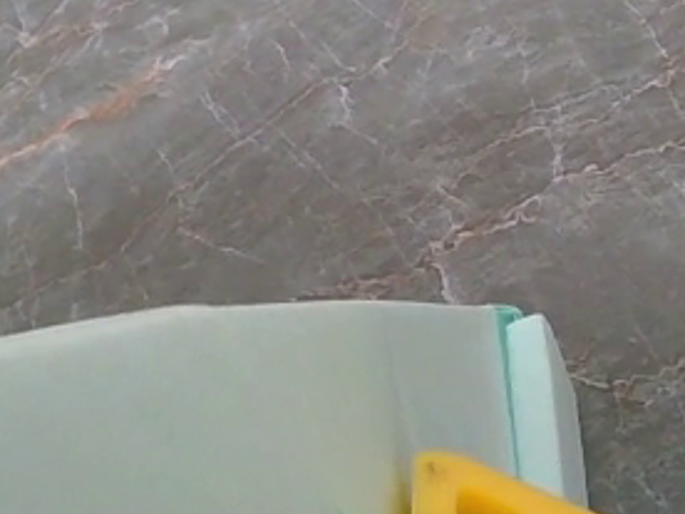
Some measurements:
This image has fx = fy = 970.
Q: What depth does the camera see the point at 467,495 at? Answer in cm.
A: Estimated at 8.5 cm.
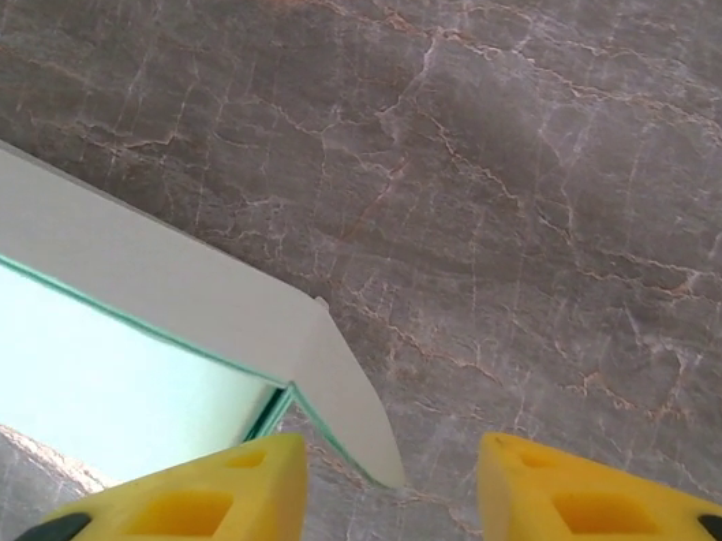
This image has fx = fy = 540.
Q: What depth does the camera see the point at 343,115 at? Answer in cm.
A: Estimated at 21.0 cm.
